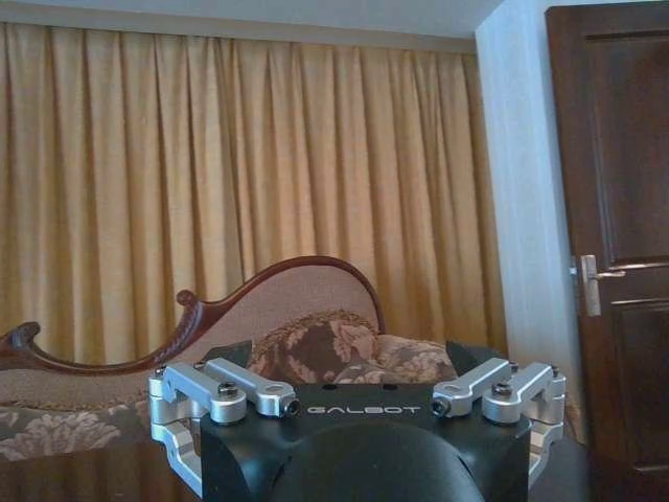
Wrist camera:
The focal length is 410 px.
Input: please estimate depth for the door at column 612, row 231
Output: 63.0 in
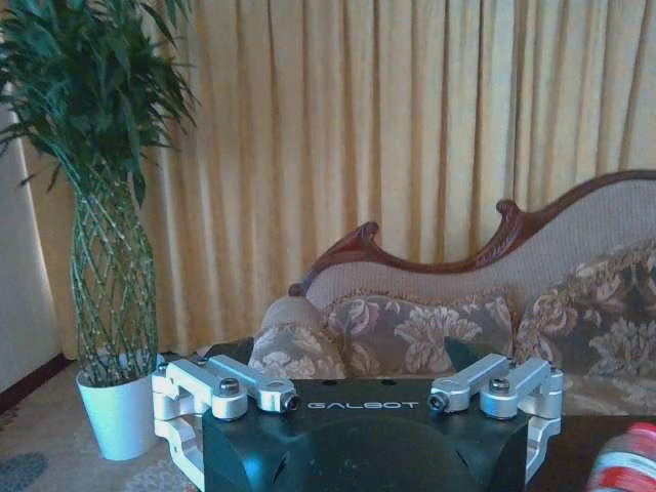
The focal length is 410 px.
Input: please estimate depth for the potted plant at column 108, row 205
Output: 59.1 in
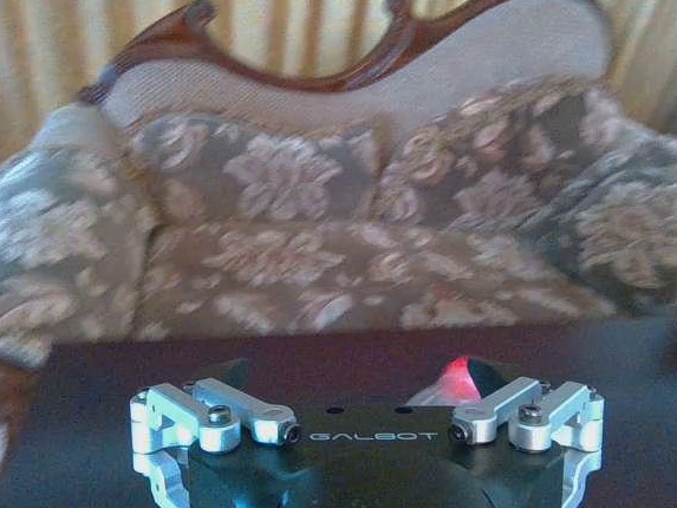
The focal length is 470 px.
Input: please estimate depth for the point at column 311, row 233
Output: 49.6 in
